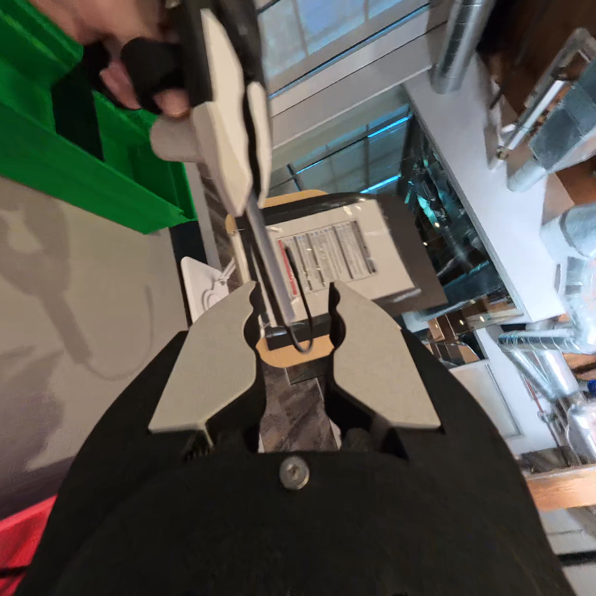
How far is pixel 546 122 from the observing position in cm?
183.3

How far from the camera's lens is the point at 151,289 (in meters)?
0.425

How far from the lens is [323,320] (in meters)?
0.465

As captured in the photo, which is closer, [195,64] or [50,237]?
[195,64]

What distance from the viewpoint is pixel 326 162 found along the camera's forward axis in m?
4.349

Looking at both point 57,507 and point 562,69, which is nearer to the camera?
point 57,507

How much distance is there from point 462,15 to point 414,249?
2952 mm

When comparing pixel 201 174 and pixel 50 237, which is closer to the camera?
pixel 50 237

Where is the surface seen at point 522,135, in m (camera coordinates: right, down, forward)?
(1.862, -1.343, 2.070)

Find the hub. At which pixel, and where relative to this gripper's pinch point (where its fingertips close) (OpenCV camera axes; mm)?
(271, 267), offset (-16, -13, 18)

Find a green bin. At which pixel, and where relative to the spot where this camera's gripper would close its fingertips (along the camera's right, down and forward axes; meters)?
(80, 161), offset (-0.238, -0.143, 0.130)

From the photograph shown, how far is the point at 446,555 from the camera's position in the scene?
0.040m

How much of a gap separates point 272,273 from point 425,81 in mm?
3884

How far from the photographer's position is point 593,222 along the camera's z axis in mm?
1845

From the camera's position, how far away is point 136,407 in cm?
6.7

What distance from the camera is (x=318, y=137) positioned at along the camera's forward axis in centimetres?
330.1

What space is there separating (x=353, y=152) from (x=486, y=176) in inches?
95.34

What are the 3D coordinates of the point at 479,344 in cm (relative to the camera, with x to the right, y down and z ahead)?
(252.7, 65.0, 347.7)

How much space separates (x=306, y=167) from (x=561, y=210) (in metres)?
3.378
